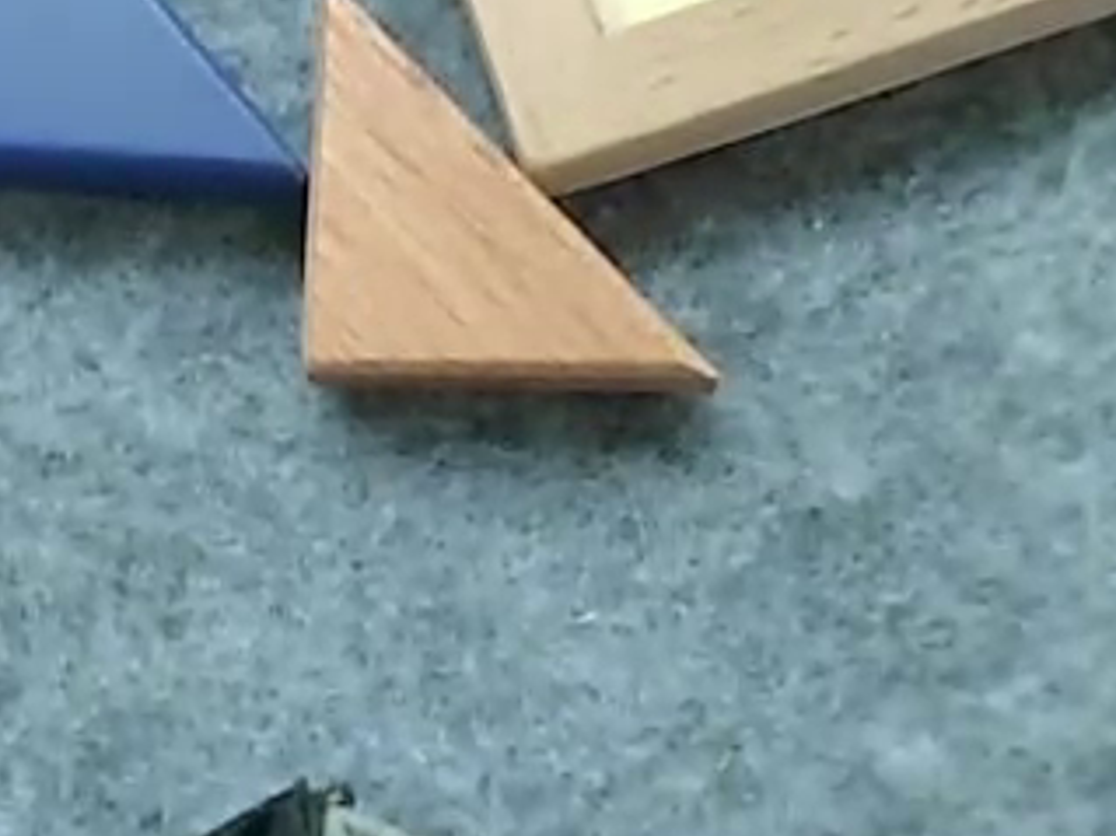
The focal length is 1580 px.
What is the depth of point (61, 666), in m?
0.141
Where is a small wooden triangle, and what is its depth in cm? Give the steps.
Location: (449, 281)
Opposite edges: (322, 380), (527, 179)
Apparent size = sqrt((527 - 322)**2 + (380 - 179)**2) = 287 px
True size ~ 2.3 cm
Distance from the camera = focal length * true size / apparent size = 1580 * 2.3 / 287 = 12.7 cm
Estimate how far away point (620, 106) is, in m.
0.129
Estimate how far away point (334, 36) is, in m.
0.133
